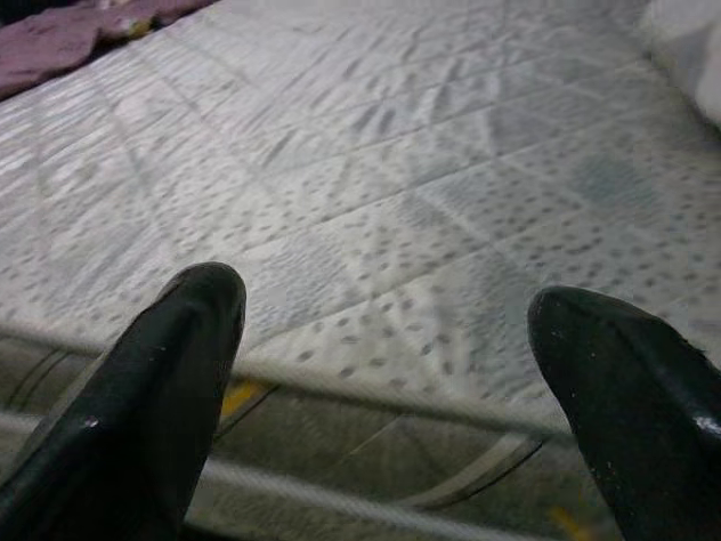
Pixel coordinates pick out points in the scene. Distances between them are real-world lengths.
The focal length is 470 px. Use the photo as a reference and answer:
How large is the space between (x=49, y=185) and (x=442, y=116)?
41.6cm

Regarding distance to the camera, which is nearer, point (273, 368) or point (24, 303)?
point (273, 368)

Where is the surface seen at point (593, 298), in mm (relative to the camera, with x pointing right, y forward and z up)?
(43, 85, -5)

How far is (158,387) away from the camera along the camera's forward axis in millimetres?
62

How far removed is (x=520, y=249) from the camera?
31.9 centimetres

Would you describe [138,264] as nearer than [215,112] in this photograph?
Yes

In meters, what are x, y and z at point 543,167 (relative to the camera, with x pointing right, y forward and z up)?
(0.160, 0.402, 0.090)

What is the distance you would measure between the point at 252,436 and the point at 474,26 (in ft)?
2.49

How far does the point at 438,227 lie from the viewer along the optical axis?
1.138 feet

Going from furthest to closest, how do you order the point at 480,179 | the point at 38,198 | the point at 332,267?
the point at 38,198 > the point at 480,179 > the point at 332,267

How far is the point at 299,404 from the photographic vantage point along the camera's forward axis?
25.3cm

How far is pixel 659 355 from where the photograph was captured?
0.07 meters

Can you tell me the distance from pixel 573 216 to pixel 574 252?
44mm

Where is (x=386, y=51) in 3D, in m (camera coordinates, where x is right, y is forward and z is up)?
(0.039, 0.708, 0.337)

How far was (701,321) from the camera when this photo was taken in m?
0.26

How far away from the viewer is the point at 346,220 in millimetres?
365

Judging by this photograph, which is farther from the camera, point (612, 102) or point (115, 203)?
point (612, 102)

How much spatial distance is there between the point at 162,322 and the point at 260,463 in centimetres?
22.6

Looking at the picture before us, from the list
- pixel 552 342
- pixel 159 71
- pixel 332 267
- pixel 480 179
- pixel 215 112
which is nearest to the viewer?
pixel 552 342

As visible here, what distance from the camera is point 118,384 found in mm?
59

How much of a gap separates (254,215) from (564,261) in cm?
24.0

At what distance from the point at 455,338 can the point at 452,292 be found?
0.04 metres

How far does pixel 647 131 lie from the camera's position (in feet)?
1.44
